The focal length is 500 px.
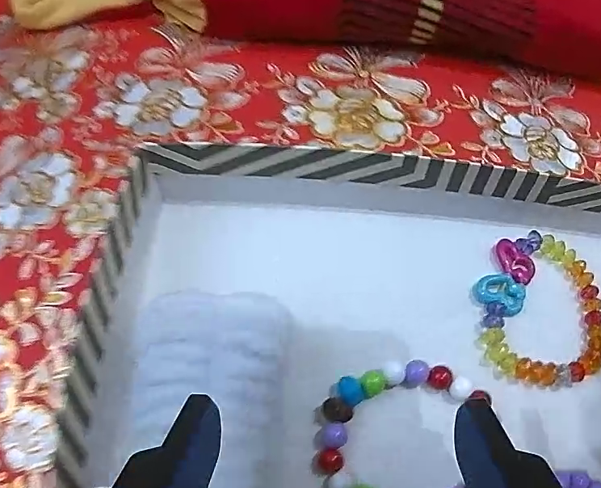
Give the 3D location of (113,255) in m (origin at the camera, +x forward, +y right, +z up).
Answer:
(0.178, -0.070, -0.003)

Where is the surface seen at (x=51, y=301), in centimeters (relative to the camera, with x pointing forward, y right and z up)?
(20.1, -11.1, -2.3)

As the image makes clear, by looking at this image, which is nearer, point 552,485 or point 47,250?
point 552,485

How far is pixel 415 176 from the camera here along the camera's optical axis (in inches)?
8.11

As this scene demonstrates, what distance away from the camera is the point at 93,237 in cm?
21.8

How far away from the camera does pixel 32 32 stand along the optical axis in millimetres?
309

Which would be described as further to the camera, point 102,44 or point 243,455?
point 102,44

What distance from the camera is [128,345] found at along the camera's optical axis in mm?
187

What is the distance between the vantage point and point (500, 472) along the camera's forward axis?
82 millimetres

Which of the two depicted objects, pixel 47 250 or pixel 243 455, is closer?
pixel 243 455

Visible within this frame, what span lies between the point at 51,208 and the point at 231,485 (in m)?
0.168

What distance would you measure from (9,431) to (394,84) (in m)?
0.265

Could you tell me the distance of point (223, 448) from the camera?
0.429 feet

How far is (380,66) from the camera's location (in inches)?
11.20

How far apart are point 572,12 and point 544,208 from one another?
154 mm

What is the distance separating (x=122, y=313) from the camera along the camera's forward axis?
7.30 inches

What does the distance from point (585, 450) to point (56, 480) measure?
7.83 inches

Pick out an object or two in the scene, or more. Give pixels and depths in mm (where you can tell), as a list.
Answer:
- round bead bracelet [393,445]
- white box [422,178]: 207 mm
